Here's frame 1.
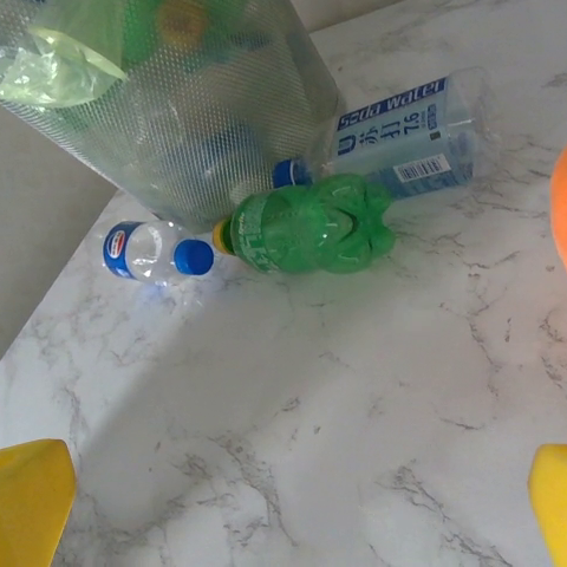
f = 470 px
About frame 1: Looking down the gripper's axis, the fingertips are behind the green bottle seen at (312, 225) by 20 cm.
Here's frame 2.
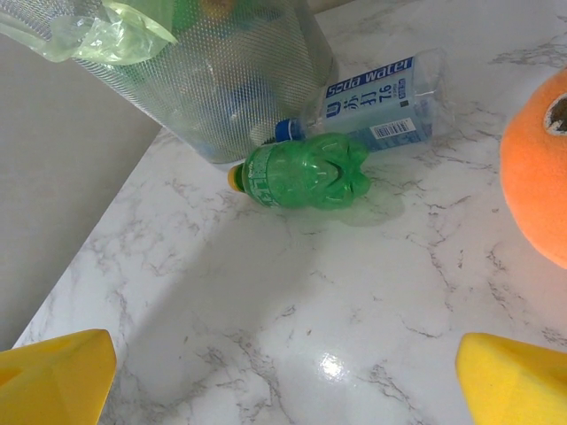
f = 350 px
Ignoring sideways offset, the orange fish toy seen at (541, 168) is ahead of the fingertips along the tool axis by 7 cm.
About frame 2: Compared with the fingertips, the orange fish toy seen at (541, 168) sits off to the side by 11 cm right.
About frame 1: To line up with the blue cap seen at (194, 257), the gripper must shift left.
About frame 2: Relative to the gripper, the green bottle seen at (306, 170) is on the right.
